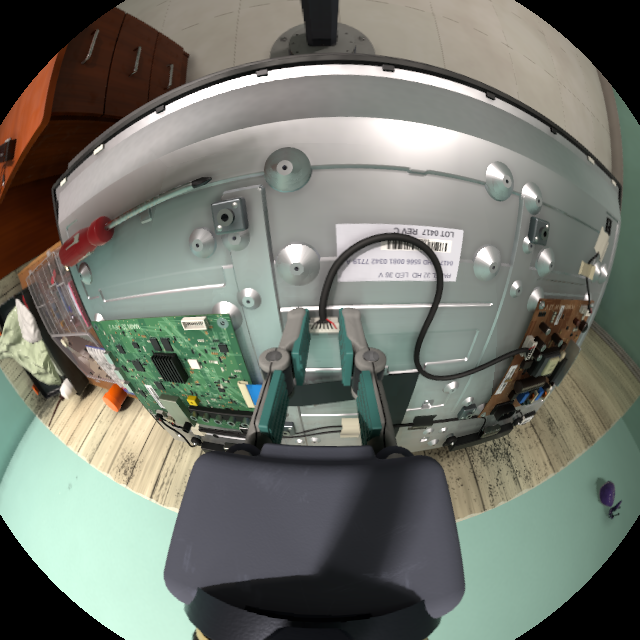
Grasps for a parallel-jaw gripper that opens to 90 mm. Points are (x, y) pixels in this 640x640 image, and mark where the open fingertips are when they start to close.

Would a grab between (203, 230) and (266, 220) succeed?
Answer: Yes

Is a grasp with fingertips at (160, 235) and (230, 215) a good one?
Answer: No

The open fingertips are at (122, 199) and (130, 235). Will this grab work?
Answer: Yes

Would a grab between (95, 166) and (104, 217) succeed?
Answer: No

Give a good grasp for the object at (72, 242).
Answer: [[97, 192], [112, 267]]

